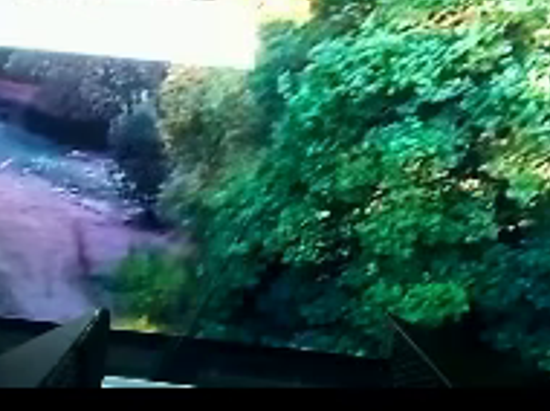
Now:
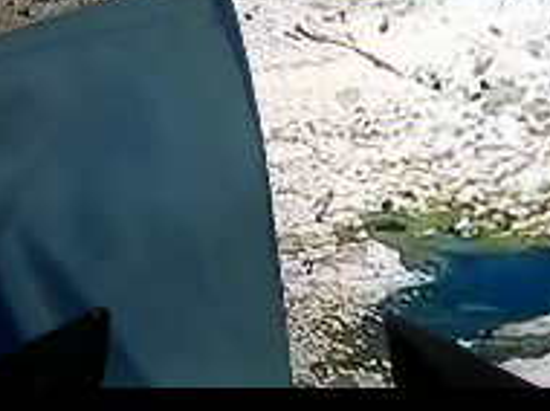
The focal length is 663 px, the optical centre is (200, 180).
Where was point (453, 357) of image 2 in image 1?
on the gripper
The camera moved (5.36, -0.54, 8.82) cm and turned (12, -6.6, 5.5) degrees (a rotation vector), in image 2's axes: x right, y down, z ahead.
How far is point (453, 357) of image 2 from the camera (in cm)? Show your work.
Same point in image 1: it moves with the camera, so can't triangulate
Estimated depth ≈ 15.5 cm
